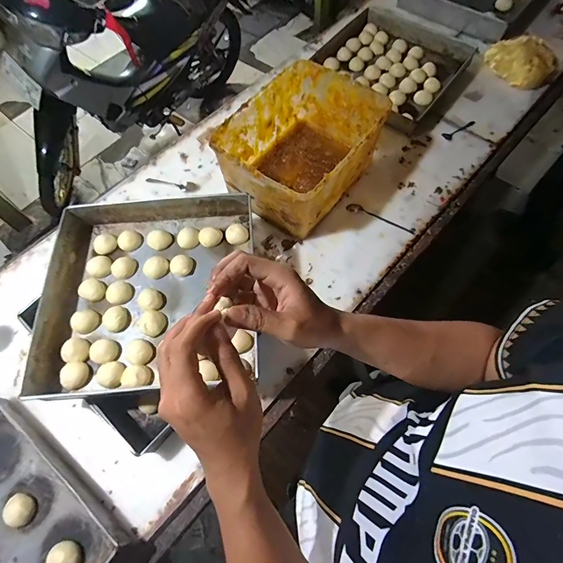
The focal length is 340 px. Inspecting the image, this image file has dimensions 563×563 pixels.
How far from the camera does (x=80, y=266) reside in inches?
30.52

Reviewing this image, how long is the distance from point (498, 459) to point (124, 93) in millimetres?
2470

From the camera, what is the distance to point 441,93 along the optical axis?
1.050 m

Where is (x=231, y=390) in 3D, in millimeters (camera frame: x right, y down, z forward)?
(-43, 92, 290)

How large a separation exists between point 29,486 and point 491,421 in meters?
0.784

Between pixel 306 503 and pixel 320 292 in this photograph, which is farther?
pixel 320 292

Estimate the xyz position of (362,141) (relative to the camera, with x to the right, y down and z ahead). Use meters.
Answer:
(0.181, -0.311, 0.763)

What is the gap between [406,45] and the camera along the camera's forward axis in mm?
1172

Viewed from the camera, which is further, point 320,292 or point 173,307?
point 320,292

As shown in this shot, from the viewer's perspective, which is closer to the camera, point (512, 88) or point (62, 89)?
point (512, 88)

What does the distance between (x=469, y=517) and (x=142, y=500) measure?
2.025ft

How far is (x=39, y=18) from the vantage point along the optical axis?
1454 mm

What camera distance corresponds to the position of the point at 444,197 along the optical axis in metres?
0.903

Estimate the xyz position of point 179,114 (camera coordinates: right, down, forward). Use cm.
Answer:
(-72.6, -119.2, 244.9)

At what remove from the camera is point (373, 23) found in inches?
48.49

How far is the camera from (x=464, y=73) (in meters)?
1.071

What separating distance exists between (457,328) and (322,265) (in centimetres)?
42.5

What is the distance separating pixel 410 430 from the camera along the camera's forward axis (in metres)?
0.344

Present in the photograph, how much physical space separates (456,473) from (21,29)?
2.123 m

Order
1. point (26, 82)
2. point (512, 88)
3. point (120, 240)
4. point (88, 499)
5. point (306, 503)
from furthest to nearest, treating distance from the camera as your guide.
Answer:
point (26, 82)
point (512, 88)
point (120, 240)
point (88, 499)
point (306, 503)

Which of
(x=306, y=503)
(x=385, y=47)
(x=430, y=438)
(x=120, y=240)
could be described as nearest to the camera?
(x=430, y=438)

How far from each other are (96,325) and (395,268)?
0.680m

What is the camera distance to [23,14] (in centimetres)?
143.7
